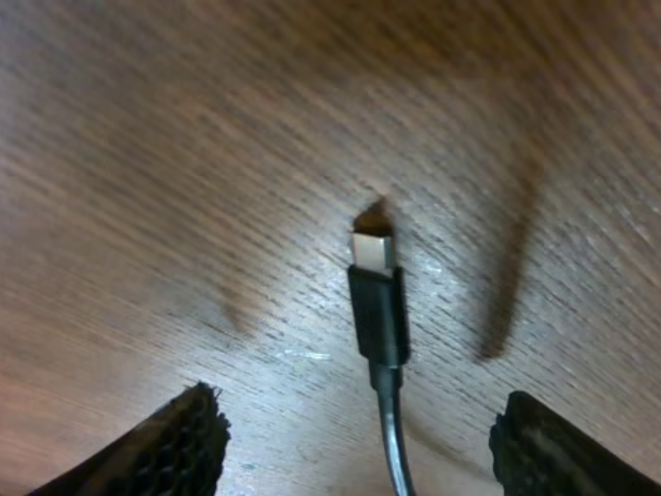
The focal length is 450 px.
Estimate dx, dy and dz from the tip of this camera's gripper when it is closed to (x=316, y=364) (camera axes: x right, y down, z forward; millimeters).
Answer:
(-10, -7, 10)

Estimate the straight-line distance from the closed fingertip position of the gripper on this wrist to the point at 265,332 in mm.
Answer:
27

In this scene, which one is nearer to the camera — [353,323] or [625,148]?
[625,148]

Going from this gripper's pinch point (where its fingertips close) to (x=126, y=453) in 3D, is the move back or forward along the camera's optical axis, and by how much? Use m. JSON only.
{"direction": "back", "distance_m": 0.028}

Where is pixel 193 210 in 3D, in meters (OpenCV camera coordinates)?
(-0.024, -0.007, 0.080)

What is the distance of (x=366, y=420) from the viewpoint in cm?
11.9

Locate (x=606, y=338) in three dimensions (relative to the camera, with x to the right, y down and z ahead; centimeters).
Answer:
(6.0, 2.0, 9.2)

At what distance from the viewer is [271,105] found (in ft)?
0.220

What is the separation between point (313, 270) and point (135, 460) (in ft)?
0.136

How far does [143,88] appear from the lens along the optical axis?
0.220 ft

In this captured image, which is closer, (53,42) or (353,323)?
(53,42)

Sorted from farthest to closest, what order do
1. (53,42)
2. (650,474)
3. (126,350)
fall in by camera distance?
(650,474) > (126,350) > (53,42)

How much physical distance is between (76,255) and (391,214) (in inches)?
2.40

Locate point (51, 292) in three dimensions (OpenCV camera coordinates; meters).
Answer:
(-0.057, 0.009, 0.096)

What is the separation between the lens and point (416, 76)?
0.062 meters

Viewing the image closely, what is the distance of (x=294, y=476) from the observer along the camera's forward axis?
0.141 metres

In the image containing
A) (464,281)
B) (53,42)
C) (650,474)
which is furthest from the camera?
(650,474)

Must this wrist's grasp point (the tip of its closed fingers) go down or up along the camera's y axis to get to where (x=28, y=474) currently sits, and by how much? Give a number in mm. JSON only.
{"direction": "down", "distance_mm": 39}

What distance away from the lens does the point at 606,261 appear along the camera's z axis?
80mm

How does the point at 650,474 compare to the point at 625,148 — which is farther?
the point at 650,474

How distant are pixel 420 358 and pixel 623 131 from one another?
0.201 ft

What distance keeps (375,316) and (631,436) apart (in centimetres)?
8.8

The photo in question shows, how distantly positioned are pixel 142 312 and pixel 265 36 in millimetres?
64

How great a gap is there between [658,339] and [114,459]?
0.106 meters

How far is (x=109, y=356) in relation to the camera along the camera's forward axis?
0.108 m

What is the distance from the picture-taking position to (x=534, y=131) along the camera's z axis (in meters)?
0.066

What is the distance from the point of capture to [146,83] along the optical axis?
0.067m
